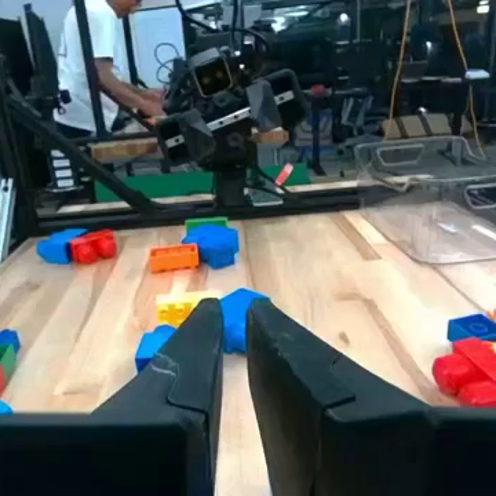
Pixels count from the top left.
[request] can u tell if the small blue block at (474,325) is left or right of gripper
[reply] right
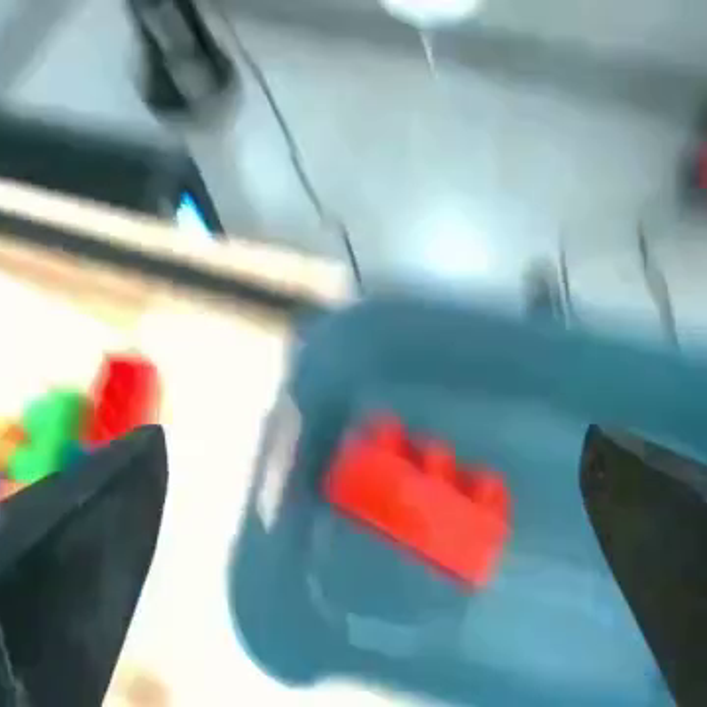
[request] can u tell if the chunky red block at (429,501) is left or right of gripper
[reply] right
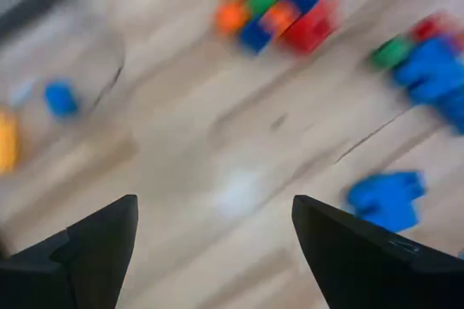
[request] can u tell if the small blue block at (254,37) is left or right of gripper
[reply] right
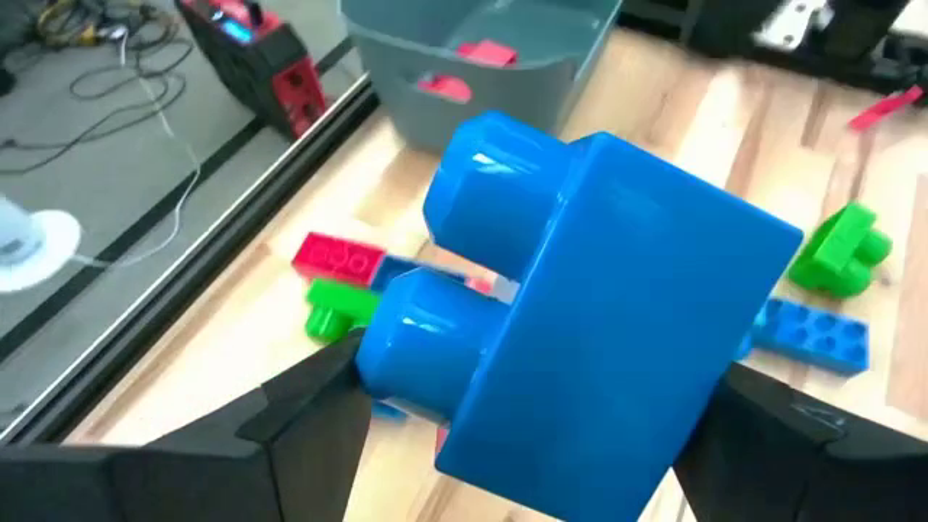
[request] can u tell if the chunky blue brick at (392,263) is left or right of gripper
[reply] left
